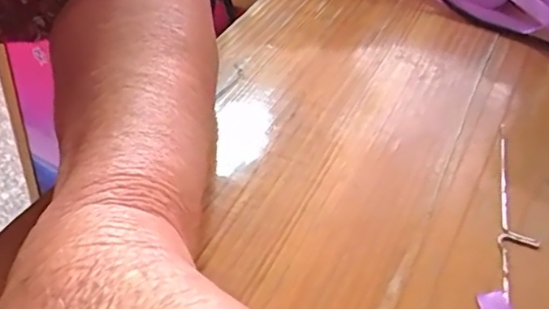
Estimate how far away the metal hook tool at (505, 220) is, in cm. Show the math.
Edge pixels: (501, 128), (508, 300)
Physical span across the line of sight ≈ 7.4 cm
Span in pixels = √((508 - 501)² + (300 - 128)²) = 172 px
Focal length ≈ 580 px
Depth = focal length · physical span / span in pixels = 580 · 7.4 / 172 = 25.0 cm
